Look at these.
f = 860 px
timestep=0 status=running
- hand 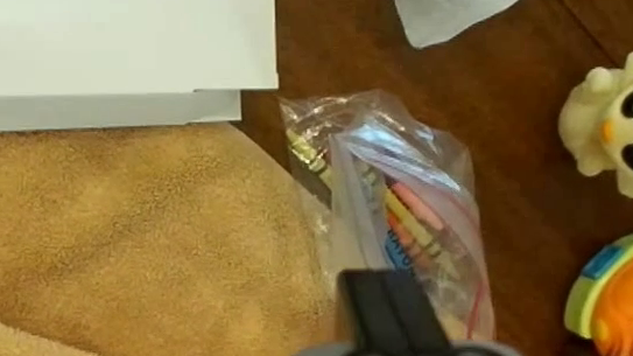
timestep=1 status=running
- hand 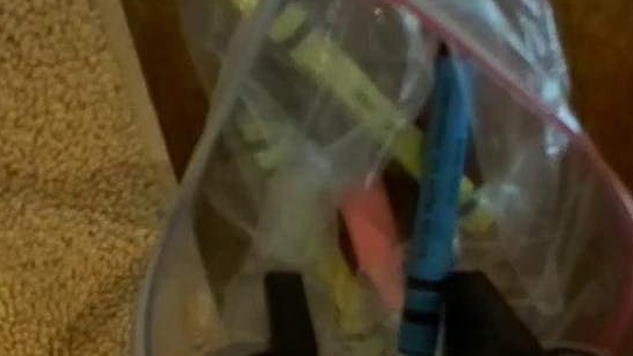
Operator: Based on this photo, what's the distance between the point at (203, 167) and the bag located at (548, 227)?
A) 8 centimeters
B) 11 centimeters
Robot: A)
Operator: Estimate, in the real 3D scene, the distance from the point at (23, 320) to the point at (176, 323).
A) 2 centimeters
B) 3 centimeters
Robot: B)
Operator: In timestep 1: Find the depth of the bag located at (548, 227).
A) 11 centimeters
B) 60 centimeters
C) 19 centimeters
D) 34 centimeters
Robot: C)
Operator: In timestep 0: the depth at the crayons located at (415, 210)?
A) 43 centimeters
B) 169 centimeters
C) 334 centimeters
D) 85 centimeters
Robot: A)
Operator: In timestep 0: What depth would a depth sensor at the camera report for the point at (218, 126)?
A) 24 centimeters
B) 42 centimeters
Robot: B)
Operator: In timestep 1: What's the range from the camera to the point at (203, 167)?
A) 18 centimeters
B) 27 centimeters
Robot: A)
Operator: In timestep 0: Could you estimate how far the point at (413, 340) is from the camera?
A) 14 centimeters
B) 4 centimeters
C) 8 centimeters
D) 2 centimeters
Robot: A)
